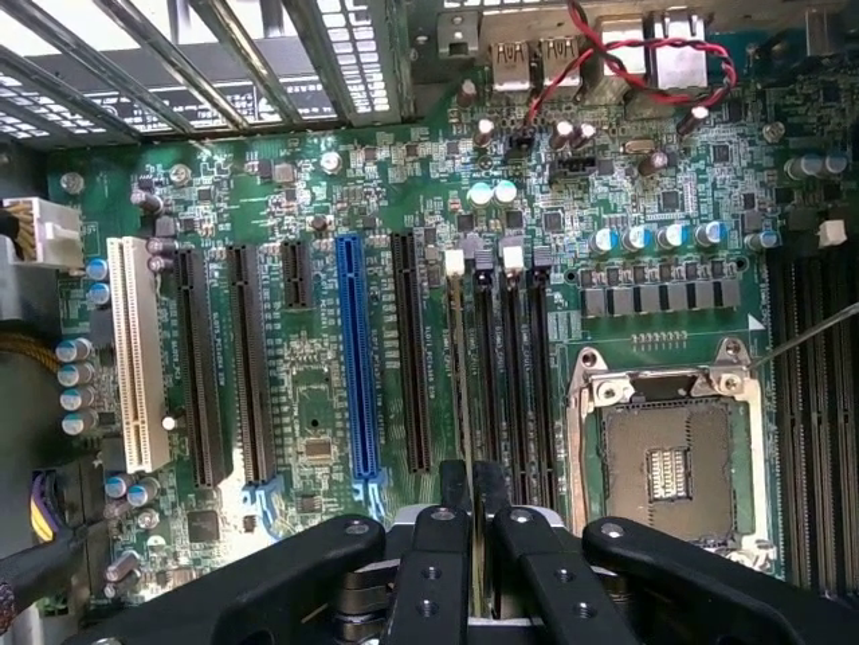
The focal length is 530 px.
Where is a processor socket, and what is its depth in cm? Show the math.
Pixel: (669, 456)
Edges: (567, 465), (764, 452)
Apparent span = √((764 - 567)² + (465 - 452)²) = 197 px
Physical span ≈ 7.8 cm
Distance from the camera = focal length × physical span / apparent span = 530 × 7.8 / 197 = 21.0 cm
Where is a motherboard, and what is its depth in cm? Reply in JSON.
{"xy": [310, 402], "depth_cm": 20.7}
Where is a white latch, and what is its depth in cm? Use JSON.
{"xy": [454, 260], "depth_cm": 18.8}
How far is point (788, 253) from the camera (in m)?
0.199
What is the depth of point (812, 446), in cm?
20.2
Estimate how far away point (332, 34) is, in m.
0.137
